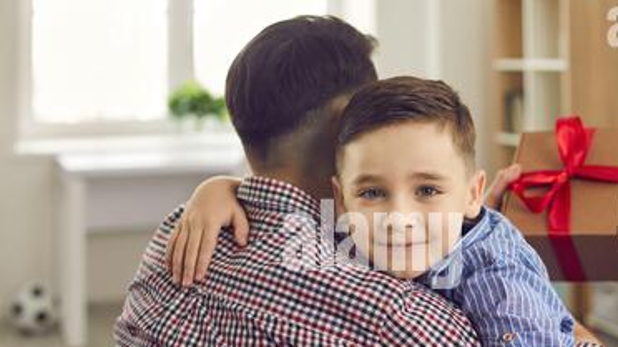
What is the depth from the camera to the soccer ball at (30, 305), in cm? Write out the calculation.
Edge pixels: (33, 283), (33, 335)
Physical span across the view ≈ 19.5 cm
Span in the image = 335 - 283 = 52 px
Focal length ≈ 1210 px
Depth = focal length * physical span / span in the image = 1210 * 19.5 / 52 = 453.8 cm
